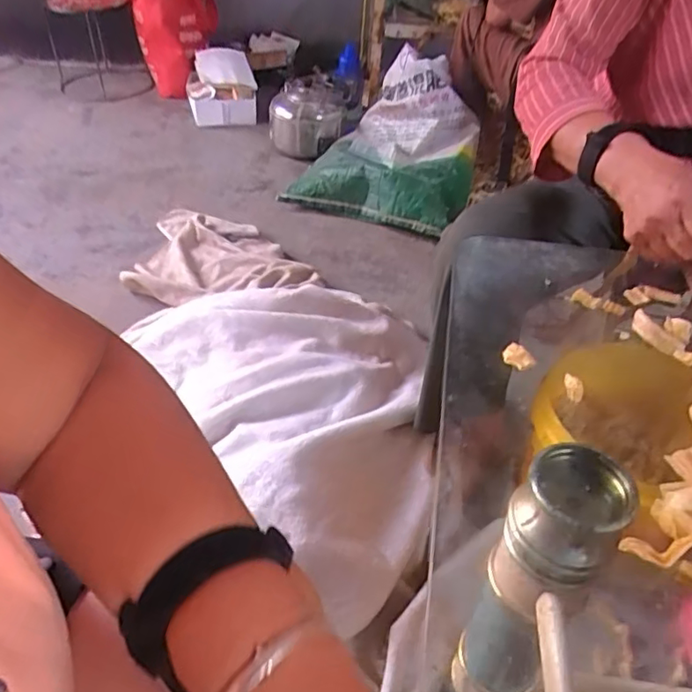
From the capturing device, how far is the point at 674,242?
537 mm

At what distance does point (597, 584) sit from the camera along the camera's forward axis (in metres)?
0.80

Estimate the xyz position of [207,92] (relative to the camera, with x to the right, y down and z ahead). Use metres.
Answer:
(-0.430, -0.788, 1.798)

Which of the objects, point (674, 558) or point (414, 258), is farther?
point (414, 258)

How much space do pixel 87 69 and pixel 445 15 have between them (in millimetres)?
1212

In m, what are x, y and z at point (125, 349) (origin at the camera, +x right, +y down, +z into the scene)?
(-0.124, 0.002, 0.325)

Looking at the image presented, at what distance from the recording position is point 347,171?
1.45 m

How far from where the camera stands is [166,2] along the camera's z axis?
69.91 inches

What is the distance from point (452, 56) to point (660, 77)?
828 mm

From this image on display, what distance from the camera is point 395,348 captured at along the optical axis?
995 mm

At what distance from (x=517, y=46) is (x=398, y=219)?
530 mm

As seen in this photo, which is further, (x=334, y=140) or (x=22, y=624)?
(x=334, y=140)

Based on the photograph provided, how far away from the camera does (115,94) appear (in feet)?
6.38

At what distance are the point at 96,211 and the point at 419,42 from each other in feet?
3.30

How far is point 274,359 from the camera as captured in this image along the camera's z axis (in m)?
0.88

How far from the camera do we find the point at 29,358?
11.08 inches

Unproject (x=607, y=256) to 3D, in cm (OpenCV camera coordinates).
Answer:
(28.1, -9.6, 62.1)

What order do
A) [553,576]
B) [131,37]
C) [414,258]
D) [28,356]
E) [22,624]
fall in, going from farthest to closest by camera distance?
[131,37]
[414,258]
[553,576]
[28,356]
[22,624]

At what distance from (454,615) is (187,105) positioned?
164.9 centimetres

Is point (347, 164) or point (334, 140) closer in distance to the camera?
point (347, 164)

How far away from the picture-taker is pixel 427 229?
4.634 ft

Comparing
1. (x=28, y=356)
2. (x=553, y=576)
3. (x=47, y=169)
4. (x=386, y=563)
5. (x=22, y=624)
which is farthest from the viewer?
(x=47, y=169)

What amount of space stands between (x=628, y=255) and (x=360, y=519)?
436 mm
